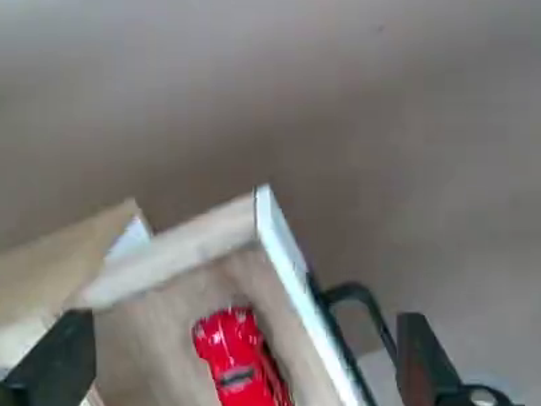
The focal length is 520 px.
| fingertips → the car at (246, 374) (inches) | 9.0 |
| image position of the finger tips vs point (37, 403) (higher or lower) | higher |
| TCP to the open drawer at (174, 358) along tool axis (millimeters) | 211 |
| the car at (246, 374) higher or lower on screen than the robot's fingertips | lower |
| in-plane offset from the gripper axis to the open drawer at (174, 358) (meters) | 0.071 left and 0.131 down |
